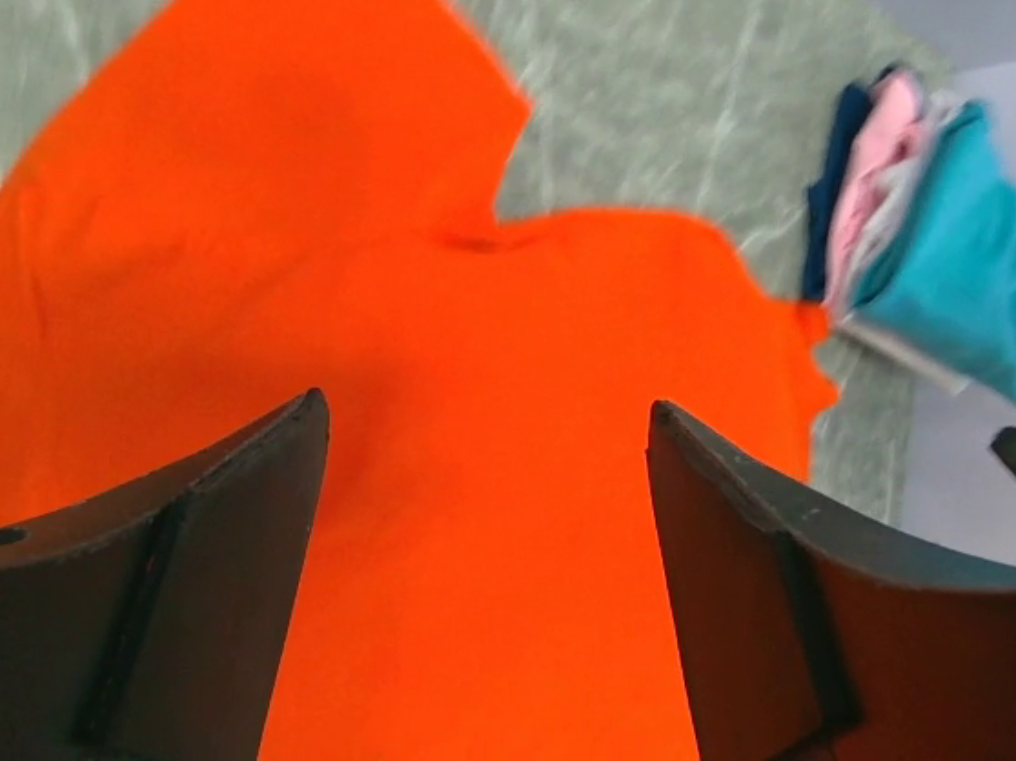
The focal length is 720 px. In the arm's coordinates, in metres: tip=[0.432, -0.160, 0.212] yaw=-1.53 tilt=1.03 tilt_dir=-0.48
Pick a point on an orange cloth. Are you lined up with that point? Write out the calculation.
Orange cloth: pixel (390, 308)
Where the gripper would land if it went straight down: (210, 352)
Error right in the picture ≈ 0.085 m
Error up in the picture ≈ 0.019 m
Picture right, in the arm's axes = (cos(yaw), sin(yaw)) = (cos(-1.53), sin(-1.53)) = (0.041, -0.999)
Picture up, in the arm's axes = (-sin(yaw), cos(yaw)) = (0.999, 0.041)
Move = error right * picture right + error up * picture up = 0.085 * (0.041, -0.999) + 0.019 * (0.999, 0.041) = (0.022, -0.084) m
Goal = tip + move = (0.432, -0.160) + (0.022, -0.084) = (0.454, -0.244) m
Distance to move = sqrt(0.022^2 + (-0.084)^2) = 0.087 m
Lined up (within 0.02 m)? 0.087 >= 0.02, so no
